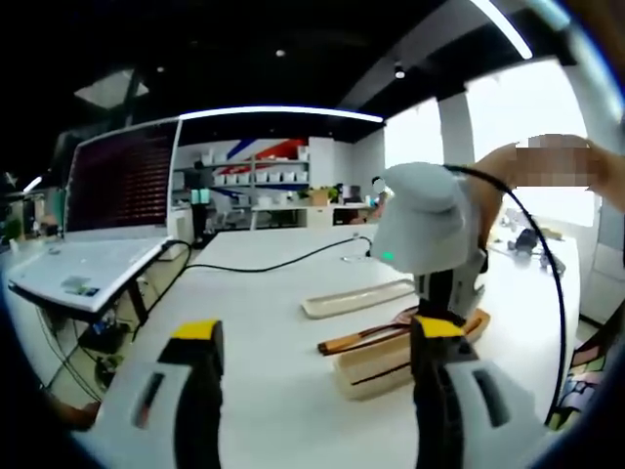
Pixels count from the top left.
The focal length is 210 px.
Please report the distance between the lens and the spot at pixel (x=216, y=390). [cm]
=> Close to 6.2 cm.
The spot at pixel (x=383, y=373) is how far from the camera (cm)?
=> I'd say 17.6 cm.
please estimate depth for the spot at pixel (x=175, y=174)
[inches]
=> I'd estimate 163.7 in.
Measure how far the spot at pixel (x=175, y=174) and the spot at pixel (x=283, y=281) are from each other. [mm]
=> Just about 5417 mm.
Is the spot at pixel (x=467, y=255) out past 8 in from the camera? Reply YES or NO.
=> NO.
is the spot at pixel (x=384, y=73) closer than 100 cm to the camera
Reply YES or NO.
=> NO.
